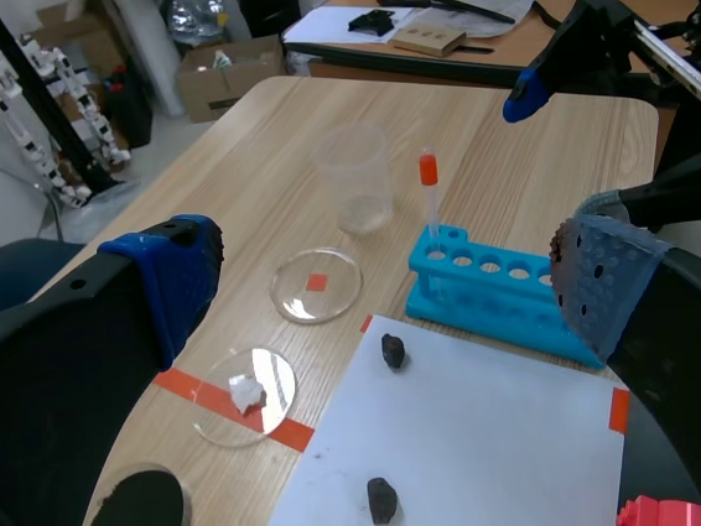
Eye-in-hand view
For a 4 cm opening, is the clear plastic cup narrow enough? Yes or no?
No

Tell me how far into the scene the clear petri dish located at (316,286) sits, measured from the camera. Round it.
About 49 cm

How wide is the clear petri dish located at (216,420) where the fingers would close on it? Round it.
About 9 cm

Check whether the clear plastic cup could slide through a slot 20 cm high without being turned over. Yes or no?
Yes

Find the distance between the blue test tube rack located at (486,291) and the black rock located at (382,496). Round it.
About 16 cm

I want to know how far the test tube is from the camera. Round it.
About 35 cm

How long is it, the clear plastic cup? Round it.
About 11 cm

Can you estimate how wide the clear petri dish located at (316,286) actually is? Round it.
About 9 cm

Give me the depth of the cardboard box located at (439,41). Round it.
About 77 cm

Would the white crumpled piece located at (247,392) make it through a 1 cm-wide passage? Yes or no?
No

